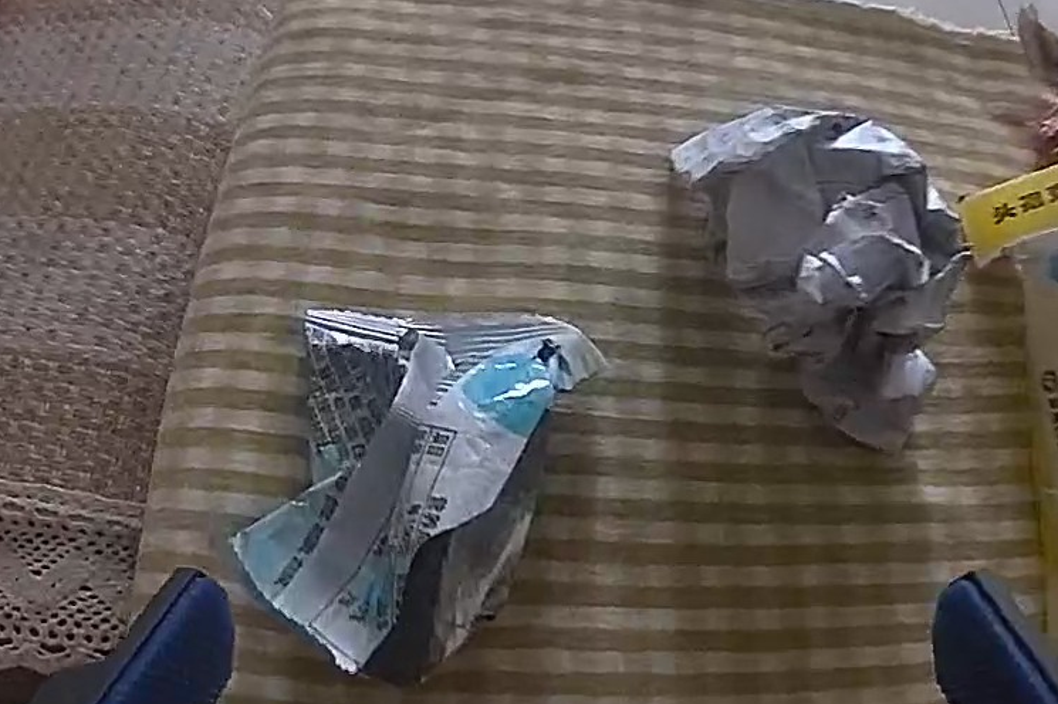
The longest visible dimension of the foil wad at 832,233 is 8.1 cm.
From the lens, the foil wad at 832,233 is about 18.4 cm away.
